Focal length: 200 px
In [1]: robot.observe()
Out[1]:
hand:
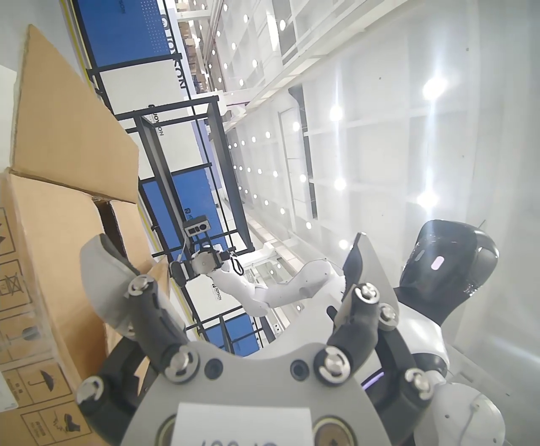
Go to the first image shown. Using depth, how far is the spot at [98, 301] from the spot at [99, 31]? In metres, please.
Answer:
3.47
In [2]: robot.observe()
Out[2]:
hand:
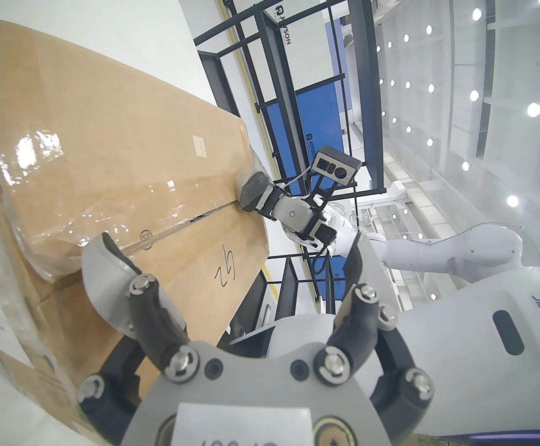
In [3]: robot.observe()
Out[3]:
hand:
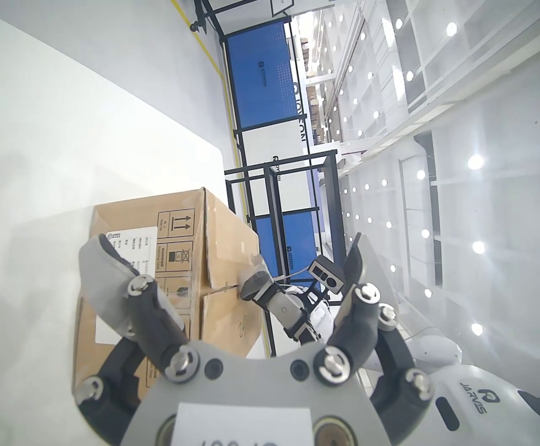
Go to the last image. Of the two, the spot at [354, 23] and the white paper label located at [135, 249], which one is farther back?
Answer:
spot at [354, 23]
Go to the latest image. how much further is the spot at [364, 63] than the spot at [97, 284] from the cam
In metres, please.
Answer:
3.84
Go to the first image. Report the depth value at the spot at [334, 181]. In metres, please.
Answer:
4.97
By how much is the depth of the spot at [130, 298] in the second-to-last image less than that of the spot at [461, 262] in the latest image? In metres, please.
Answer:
3.64
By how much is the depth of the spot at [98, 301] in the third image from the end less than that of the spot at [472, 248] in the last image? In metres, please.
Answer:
3.43
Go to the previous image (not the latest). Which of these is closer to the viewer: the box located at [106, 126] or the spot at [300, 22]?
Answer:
box located at [106, 126]
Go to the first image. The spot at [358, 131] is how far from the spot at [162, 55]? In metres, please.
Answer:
3.78
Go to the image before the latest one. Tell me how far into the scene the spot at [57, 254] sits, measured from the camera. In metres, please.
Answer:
0.08
